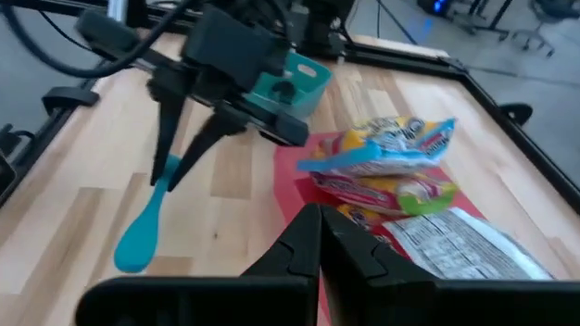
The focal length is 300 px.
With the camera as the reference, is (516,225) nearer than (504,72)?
Yes

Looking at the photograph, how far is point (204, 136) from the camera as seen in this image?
23.9 cm

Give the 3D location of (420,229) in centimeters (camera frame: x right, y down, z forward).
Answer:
(10.3, 5.2, 23.7)

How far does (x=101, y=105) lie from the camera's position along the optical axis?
41.2 centimetres

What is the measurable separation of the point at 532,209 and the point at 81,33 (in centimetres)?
56.6

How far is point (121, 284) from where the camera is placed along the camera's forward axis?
0.035m

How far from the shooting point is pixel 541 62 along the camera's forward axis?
378.1 centimetres

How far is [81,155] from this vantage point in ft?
1.132

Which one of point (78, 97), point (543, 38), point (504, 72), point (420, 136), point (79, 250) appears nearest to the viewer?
point (79, 250)

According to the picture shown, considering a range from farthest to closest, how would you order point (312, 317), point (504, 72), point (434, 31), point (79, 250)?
1. point (434, 31)
2. point (504, 72)
3. point (79, 250)
4. point (312, 317)

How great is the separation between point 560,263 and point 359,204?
0.946 ft

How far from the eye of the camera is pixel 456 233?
8.77 inches

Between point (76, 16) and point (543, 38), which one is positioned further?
point (543, 38)

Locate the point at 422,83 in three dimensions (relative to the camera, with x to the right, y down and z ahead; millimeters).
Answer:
(294, -176, 668)

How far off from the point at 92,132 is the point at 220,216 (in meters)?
0.201

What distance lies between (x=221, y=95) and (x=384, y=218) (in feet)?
0.607

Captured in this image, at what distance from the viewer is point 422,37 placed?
11.641ft

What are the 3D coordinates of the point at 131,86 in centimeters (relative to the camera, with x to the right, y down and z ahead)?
(-23.8, -11.5, 45.4)

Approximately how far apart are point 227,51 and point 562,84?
14.856 feet

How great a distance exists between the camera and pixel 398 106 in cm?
57.4

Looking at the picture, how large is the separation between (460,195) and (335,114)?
0.818ft

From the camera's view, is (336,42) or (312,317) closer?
(312,317)

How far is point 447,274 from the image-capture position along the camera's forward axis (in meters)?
0.194
